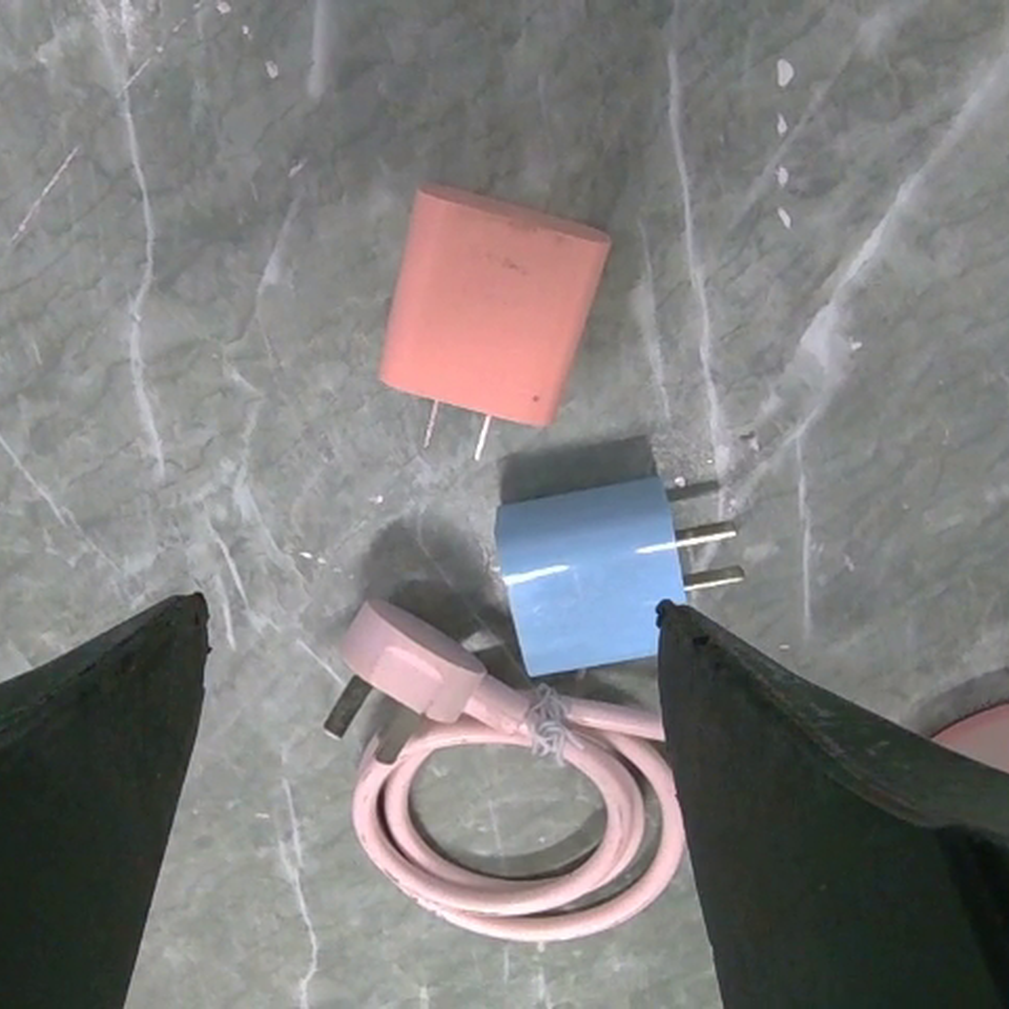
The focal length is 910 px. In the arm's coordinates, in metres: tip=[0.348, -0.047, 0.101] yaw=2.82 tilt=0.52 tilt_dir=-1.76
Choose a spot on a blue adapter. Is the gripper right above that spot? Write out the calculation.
Blue adapter: at (591, 585)
Going straight down, the gripper lands at: (471, 450)
Error right in the image ~ 0.031 m
Error up in the image ~ -0.023 m
Image right, in the arm's axes = (cos(yaw), sin(yaw)) = (cos(2.82), sin(2.82)) = (-0.949, 0.316)
Image up, in the arm's axes = (-sin(yaw), cos(yaw)) = (-0.316, -0.949)
Move = error right * image right + error up * image up = 0.031 * (-0.949, 0.316) + (-0.023) * (-0.316, -0.949) = (-0.022, 0.032) m
Goal = tip + move = (0.348, -0.047) + (-0.022, 0.032) = (0.326, -0.015) m
Distance to move = sqrt((-0.022)**2 + 0.032**2) = 0.039 m
Lined up (within 0.02 m)? 0.039 >= 0.02, so no
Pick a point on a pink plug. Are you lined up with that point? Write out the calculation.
Pink plug: at (415, 663)
Going straight down, the gripper lands at: (471, 450)
Error right in the image ~ -0.010 m
Error up in the image ~ -0.045 m
Image right, in the arm's axes = (cos(yaw), sin(yaw)) = (cos(2.82), sin(2.82)) = (-0.949, 0.316)
Image up, in the arm's axes = (-sin(yaw), cos(yaw)) = (-0.316, -0.949)
Move = error right * image right + error up * image up = -0.010 * (-0.949, 0.316) + (-0.045) * (-0.316, -0.949) = (0.024, 0.040) m
Goal = tip + move = (0.348, -0.047) + (0.024, 0.040) = (0.372, -0.007) m
Distance to move = sqrt(0.024**2 + 0.040**2) = 0.047 m
Lined up (within 0.02 m)? 0.047 >= 0.02, so no
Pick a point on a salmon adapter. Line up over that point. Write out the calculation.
Salmon adapter: at (497, 305)
Going straight down, the gripper lands at: (471, 450)
Error right in the image ~ 0.007 m
Error up in the image ~ 0.041 m
Image right, in the arm's axes = (cos(yaw), sin(yaw)) = (cos(2.82), sin(2.82)) = (-0.949, 0.316)
Image up, in the arm's axes = (-sin(yaw), cos(yaw)) = (-0.316, -0.949)
Move = error right * image right + error up * image up = 0.007 * (-0.949, 0.316) + 0.041 * (-0.316, -0.949) = (-0.020, -0.037) m
Goal = tip + move = (0.348, -0.047) + (-0.020, -0.037) = (0.328, -0.084) m
Distance to move = sqrt((-0.020)**2 + (-0.037)**2) = 0.042 m
Lined up before the move (within 0.02 m)? 0.042 >= 0.02, so no
